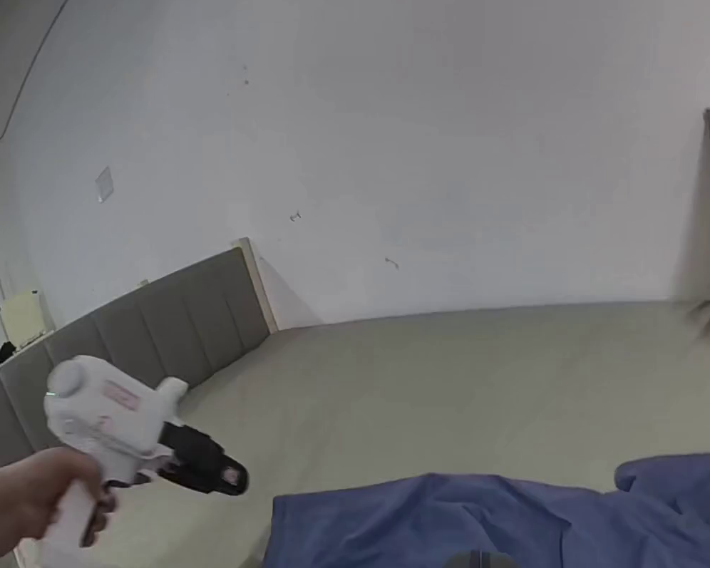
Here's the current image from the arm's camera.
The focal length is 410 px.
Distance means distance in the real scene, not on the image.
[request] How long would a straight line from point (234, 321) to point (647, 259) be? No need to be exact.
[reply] 133cm
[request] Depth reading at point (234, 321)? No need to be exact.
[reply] 146cm
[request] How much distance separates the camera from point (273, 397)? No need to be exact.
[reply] 93cm
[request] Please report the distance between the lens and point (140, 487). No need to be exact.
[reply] 70cm
